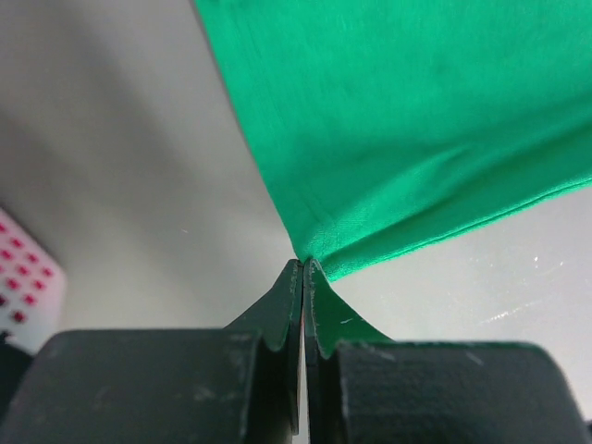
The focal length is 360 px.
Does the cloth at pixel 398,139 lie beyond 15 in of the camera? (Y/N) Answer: N
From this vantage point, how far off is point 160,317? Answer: 0.242 m
